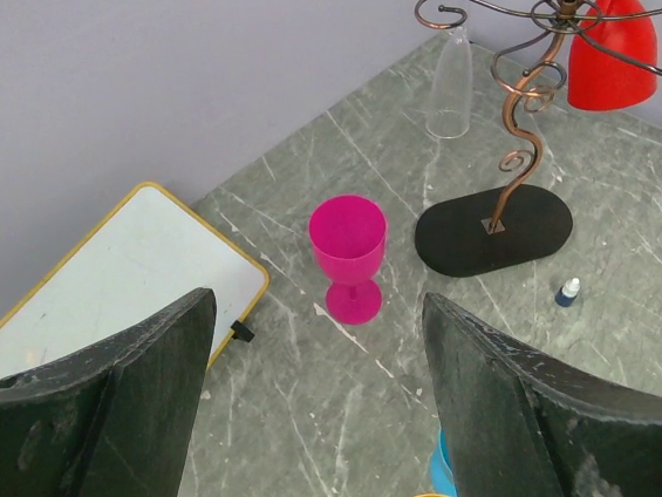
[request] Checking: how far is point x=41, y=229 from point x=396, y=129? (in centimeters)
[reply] Best guess: 55.7 cm.
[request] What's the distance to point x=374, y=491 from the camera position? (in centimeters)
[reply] 49.0 cm or so.
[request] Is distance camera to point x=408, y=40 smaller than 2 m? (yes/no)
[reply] Yes.
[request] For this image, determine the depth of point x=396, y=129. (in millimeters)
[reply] Close to 787 mm.
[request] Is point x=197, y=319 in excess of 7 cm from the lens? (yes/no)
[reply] Yes.
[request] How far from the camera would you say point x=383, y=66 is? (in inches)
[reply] Estimated at 34.3 in.
